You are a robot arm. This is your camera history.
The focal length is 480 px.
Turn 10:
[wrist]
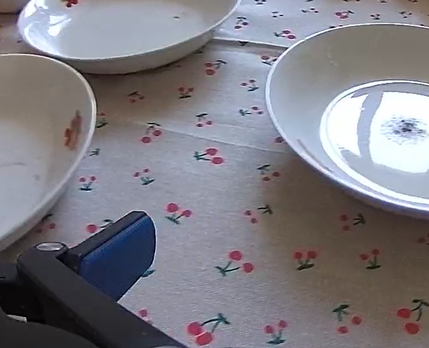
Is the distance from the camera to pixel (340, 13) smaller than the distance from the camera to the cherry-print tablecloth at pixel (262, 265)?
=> No
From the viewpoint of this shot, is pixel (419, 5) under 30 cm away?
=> No
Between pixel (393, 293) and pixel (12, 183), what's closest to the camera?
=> pixel (393, 293)
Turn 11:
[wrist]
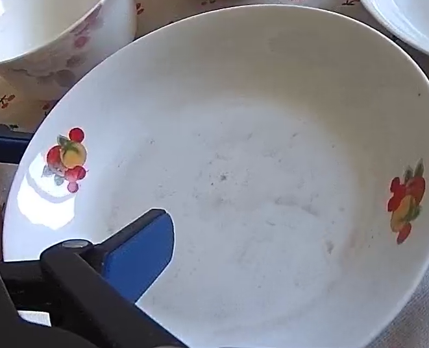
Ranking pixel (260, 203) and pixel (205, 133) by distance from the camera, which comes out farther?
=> pixel (205, 133)
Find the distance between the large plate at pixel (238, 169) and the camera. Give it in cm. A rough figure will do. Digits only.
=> 21
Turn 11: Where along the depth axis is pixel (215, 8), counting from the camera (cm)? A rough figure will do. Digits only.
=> 29
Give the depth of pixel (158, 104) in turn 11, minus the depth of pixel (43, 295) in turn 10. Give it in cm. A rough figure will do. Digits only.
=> 15
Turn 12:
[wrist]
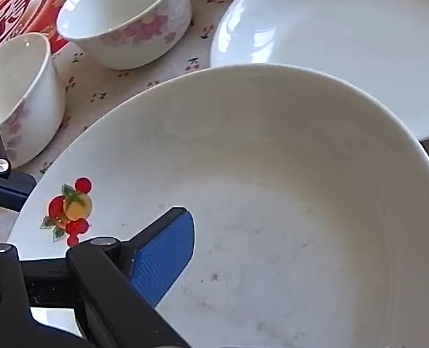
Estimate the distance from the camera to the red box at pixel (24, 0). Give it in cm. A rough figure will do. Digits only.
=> 61
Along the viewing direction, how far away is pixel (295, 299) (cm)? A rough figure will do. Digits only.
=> 14
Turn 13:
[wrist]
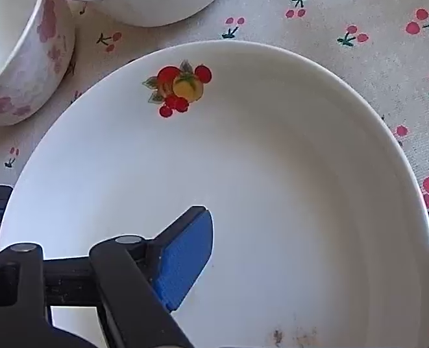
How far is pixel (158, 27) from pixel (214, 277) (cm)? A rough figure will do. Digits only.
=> 14
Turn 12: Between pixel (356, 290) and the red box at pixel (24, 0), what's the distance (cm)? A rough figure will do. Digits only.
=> 63
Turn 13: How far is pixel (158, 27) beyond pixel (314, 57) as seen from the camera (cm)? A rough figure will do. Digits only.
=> 5
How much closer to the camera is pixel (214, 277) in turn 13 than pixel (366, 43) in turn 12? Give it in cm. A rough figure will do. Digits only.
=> 11
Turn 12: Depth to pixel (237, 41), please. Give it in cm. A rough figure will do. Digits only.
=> 29
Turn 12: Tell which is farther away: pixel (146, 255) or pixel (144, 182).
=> pixel (144, 182)
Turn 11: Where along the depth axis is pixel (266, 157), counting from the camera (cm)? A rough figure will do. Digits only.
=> 20
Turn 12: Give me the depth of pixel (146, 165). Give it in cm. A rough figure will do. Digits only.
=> 19
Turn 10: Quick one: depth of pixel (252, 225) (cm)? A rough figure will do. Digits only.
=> 24
